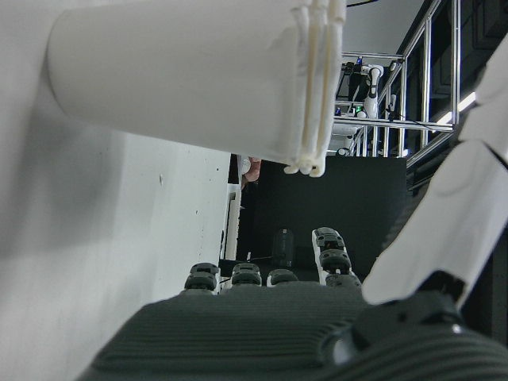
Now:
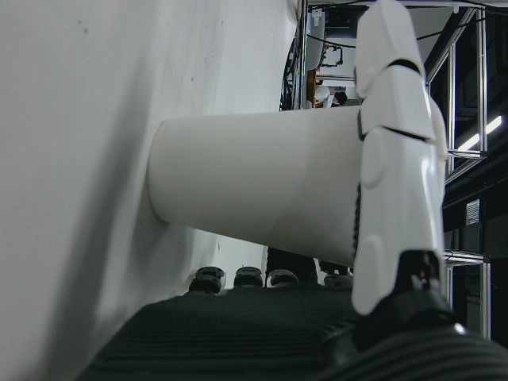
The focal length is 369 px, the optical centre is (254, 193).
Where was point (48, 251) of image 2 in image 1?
out of view
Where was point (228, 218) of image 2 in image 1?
[133, 108]
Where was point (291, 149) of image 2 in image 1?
[190, 27]
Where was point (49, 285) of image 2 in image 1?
out of view
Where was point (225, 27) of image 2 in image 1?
out of view
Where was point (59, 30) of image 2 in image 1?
out of view
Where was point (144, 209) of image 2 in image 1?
[46, 101]
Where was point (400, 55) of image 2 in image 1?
out of view
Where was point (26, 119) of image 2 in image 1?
out of view
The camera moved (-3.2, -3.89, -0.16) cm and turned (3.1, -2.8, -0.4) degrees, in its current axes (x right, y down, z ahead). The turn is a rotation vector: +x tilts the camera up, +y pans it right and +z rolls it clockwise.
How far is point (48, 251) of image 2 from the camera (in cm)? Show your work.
Match in image 1: out of view, so can't triangulate
Depth ≈ 10.8 cm
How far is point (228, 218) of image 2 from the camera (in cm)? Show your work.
Match in image 1: (133, 108)
Lens distortion: small
Without the rotation = (133, 108) rotated by (-3.1, 2.8, 0.4) degrees = (154, 129)
Parallax in y = 129 - 218 = -89 px
Pixels from centre = 129 - 193 = -64 px
Depth = (focal length * move down - pixels from centre * move ahead) / parallax = (369 * (-3.89) - (-64) * (-0.16)) / (-89) = (-1435.41 - 10.24) / (-89) = -1445.65 / (-89) = 16.2 cm
